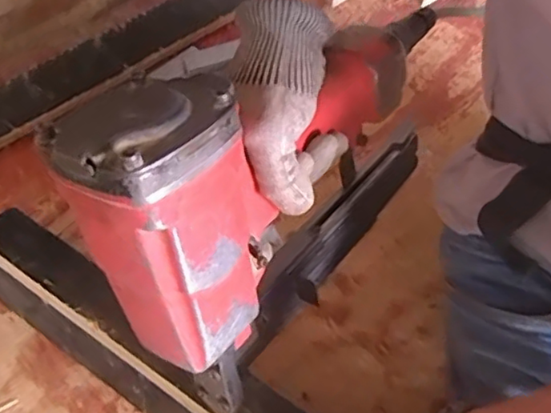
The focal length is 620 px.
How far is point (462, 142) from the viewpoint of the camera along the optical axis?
645mm

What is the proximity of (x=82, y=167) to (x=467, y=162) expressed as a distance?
0.286 metres

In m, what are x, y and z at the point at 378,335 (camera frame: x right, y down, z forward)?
(0.090, 0.112, 0.535)

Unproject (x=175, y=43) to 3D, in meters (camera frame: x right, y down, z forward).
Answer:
(-0.116, -0.190, 0.722)

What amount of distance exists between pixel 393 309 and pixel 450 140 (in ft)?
0.673

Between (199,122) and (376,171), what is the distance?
0.918 ft

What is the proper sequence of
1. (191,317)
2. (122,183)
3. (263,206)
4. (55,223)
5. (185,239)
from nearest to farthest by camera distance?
(122,183)
(185,239)
(191,317)
(263,206)
(55,223)

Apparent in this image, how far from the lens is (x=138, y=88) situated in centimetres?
32.1

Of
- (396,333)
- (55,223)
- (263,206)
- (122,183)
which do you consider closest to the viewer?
(122,183)

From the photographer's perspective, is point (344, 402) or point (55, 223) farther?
point (55, 223)

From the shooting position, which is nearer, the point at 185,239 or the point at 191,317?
the point at 185,239

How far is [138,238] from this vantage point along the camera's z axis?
0.279 m

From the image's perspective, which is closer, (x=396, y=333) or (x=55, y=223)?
(x=396, y=333)

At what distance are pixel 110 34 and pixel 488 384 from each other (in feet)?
1.841

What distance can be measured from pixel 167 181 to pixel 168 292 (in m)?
0.065

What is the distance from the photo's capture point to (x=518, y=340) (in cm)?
40.7

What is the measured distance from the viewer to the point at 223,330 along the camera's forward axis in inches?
13.43

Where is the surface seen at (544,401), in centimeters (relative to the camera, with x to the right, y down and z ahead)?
(14.6, 10.6, 33.1)

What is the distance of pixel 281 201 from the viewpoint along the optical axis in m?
0.357

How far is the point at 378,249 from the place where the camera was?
0.581m

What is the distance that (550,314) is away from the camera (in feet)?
1.321

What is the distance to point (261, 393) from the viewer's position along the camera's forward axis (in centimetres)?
46.4

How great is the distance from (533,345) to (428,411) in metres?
0.124
